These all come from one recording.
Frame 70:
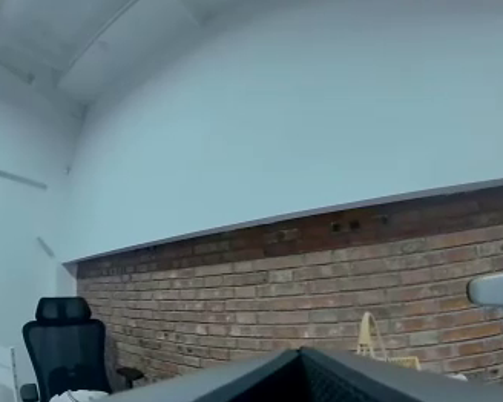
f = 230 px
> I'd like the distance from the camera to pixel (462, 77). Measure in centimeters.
From the look of it, pixel (462, 77) is 65.3 centimetres from the camera.
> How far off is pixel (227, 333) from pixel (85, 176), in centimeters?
distance from pixel (85, 176) to pixel (227, 333) is roughly 180.7 centimetres
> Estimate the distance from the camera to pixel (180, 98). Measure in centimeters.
The z-distance from the camera to pixel (180, 98) is 143.0 centimetres.
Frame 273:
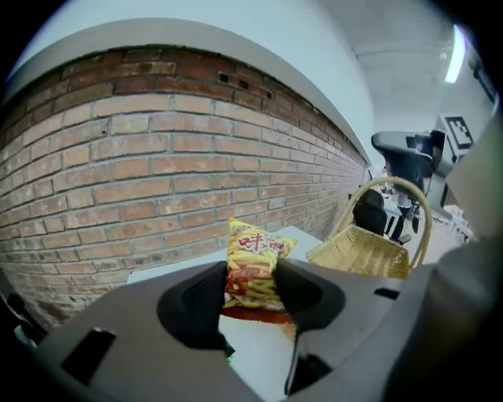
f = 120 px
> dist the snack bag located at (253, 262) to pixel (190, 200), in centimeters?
Going straight from the snack bag located at (253, 262) to pixel (190, 200) covers 32.0 centimetres.
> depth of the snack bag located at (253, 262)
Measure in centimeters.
The camera sees the snack bag located at (253, 262) at a depth of 8.9 centimetres.
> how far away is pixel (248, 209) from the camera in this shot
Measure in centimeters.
Pixel (248, 209) has a depth from the camera of 47.5 centimetres.
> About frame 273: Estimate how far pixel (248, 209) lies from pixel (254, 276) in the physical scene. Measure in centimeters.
The distance separating pixel (254, 276) and pixel (248, 209) is roughly 39.2 centimetres.
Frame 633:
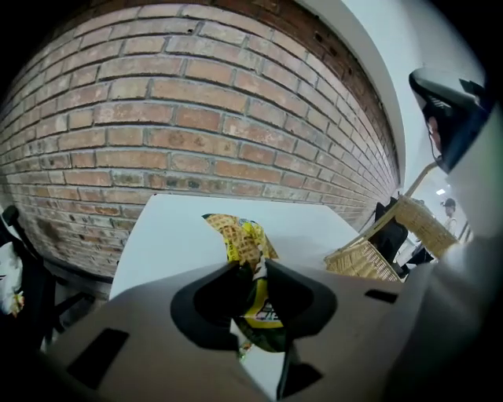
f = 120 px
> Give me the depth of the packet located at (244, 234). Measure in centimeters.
From where the picture was taken, the packet located at (244, 234) is about 10.8 centimetres away.
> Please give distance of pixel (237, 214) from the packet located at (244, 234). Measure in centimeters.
Going straight from pixel (237, 214) to the packet located at (244, 234) covers 22.3 centimetres.
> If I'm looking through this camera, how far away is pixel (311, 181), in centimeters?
The camera is separated from pixel (311, 181) by 47.1 centimetres.
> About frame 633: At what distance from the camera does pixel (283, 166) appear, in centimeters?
The image puts pixel (283, 166) at a depth of 38.5 centimetres.
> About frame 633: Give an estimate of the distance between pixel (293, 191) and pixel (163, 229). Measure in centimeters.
Pixel (293, 191) and pixel (163, 229) are 44.7 centimetres apart.
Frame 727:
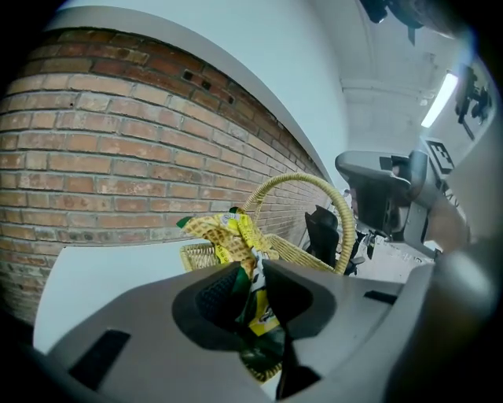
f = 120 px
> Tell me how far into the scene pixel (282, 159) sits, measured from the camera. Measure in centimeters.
The camera is separated from pixel (282, 159) by 77.0 centimetres.
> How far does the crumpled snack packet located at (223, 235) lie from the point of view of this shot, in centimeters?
The estimated depth of the crumpled snack packet located at (223, 235) from the camera is 11.1 centimetres.
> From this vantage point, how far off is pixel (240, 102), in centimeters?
The camera is separated from pixel (240, 102) by 42.7 centimetres.
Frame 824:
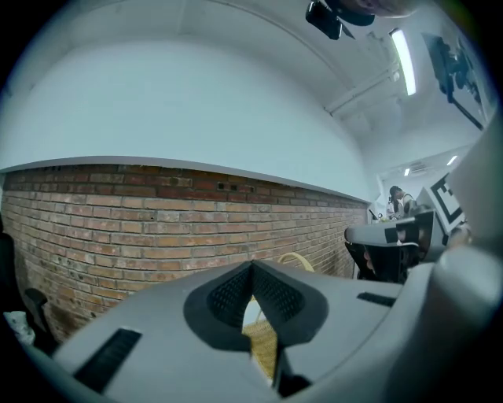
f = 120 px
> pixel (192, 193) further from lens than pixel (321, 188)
no
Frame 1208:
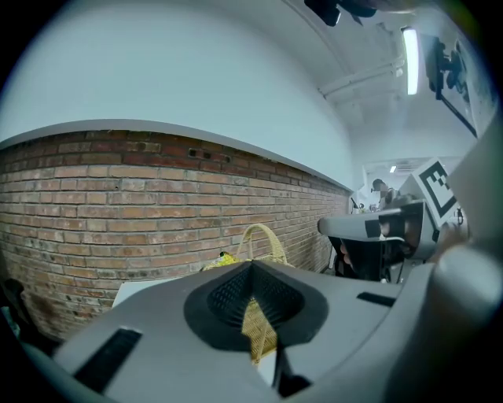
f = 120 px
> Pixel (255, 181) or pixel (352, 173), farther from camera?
In terms of distance to the camera, between pixel (255, 181) and pixel (352, 173) the larger belongs to pixel (352, 173).
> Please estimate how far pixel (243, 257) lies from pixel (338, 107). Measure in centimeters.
As the crow flies, pixel (243, 257) to pixel (338, 107) is 333.6 centimetres.
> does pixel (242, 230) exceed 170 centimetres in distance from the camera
no
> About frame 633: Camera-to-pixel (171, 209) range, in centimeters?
The distance between the camera and pixel (171, 209) comes out to 26.7 centimetres.
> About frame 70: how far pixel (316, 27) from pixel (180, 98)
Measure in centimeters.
The distance from pixel (316, 27) to pixel (180, 98) is 88.9 centimetres.
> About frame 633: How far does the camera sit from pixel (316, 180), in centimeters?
From the look of it, pixel (316, 180) is 48.1 centimetres from the camera.
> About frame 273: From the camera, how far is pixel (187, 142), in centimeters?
Pixel (187, 142) lies at roughly 29.2 centimetres from the camera.
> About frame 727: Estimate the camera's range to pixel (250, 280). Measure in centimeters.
From the look of it, pixel (250, 280) is 9.6 centimetres from the camera.
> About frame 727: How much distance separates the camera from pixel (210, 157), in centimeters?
Looking through the camera, pixel (210, 157) is about 43.8 centimetres away.
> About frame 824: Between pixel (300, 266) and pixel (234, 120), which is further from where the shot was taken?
In terms of distance to the camera, between pixel (234, 120) and pixel (300, 266) the larger belongs to pixel (300, 266).
